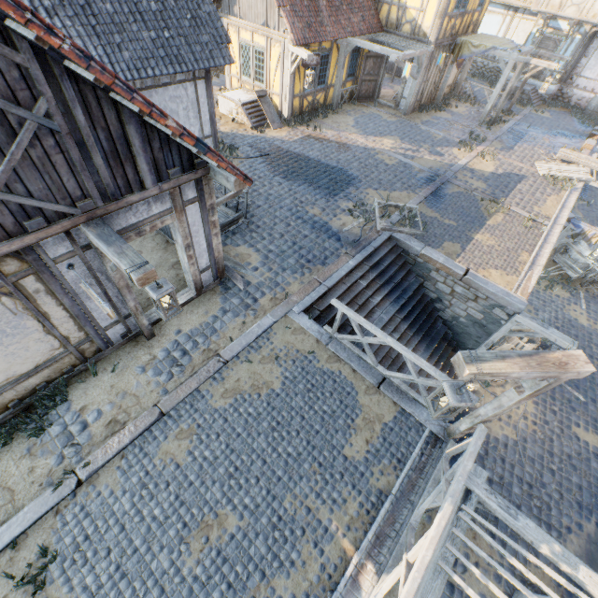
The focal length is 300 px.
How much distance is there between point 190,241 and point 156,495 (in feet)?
14.4

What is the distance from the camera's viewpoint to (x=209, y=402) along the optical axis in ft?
18.4

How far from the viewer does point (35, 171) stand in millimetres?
3332

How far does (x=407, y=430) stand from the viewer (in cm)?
564

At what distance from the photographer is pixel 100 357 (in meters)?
5.88

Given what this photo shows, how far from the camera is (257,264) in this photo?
26.2 ft

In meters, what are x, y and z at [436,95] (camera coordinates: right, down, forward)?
(8.12, -11.97, 17.61)

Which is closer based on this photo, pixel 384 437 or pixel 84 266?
pixel 84 266

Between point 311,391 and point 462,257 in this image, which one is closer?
point 311,391

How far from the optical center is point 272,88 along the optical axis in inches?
525

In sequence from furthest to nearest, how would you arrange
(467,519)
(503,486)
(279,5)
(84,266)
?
(279,5), (503,486), (467,519), (84,266)

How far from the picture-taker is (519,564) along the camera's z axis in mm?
4695

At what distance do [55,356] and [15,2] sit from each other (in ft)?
15.9

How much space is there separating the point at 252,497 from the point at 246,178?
16.8 feet

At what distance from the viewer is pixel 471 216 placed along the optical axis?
415 inches

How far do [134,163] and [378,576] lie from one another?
22.0 feet

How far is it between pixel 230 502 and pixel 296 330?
3.42 metres

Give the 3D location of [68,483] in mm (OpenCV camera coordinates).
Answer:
(-3536, 2833, 4590)

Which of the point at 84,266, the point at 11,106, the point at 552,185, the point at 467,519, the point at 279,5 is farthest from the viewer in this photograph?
the point at 552,185

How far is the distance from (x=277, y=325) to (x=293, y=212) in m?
4.40

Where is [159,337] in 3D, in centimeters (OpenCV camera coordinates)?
(-297, 83, 636)

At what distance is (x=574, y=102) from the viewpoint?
1955 cm
